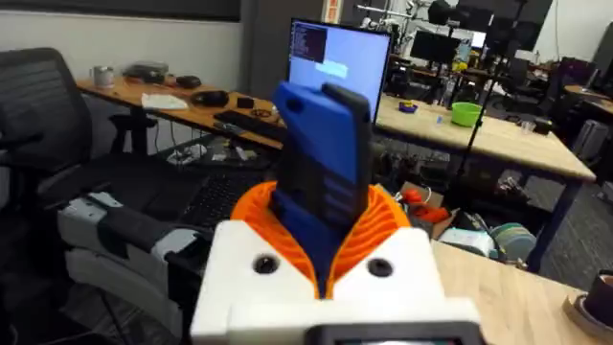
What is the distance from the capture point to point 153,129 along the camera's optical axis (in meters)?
2.640

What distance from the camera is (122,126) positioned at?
1.813 m

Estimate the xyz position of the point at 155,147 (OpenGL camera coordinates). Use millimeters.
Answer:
(-1193, 156, -2695)

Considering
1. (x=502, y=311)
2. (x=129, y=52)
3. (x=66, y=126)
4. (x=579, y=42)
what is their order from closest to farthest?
(x=502, y=311), (x=66, y=126), (x=129, y=52), (x=579, y=42)

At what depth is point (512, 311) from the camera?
692 mm

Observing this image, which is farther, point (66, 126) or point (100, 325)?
point (66, 126)

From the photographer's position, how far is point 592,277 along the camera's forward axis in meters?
2.379

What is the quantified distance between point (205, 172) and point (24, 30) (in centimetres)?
140.2

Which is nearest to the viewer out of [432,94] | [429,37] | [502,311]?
[502,311]

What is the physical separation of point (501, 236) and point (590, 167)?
170.81 inches

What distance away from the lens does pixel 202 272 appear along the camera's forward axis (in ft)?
1.212

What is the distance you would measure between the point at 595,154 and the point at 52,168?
5.456 m

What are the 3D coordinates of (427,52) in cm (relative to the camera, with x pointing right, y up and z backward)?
(166.2, 163.9, -497.9)

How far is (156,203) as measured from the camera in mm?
830

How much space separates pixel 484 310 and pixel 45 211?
749mm

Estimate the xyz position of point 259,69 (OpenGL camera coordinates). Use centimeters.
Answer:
(-49.6, 94.2, -336.7)

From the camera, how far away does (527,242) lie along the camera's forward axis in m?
1.022

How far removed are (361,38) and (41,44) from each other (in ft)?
5.177

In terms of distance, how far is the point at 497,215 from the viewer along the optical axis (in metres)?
2.160

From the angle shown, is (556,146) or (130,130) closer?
(130,130)

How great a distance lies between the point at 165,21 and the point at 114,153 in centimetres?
116.9

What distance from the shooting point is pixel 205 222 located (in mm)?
778

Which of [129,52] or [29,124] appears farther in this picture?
[129,52]
